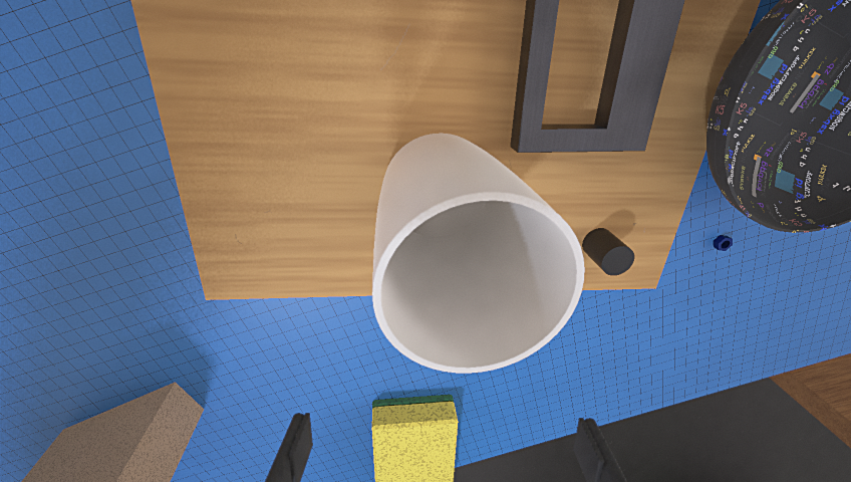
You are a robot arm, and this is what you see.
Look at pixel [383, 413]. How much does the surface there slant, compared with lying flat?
90 deg
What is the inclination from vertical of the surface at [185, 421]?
0 deg
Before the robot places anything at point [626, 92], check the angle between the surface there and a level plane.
0 deg
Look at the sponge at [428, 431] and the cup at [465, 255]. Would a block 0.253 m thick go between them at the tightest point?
no
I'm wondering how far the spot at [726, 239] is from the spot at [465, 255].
0.187 m
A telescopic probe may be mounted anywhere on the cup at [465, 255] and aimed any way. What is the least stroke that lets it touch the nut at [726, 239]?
0.164 m
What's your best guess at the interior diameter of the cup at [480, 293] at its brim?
0.069 m
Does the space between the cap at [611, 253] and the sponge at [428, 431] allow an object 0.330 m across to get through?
no
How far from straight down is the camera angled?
28 deg
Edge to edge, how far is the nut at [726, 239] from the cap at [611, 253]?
0.075 m
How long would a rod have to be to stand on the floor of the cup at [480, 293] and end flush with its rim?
0.106 m
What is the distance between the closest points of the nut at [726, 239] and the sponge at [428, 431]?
0.218 m
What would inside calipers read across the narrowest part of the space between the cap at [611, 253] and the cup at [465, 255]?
0.070 m
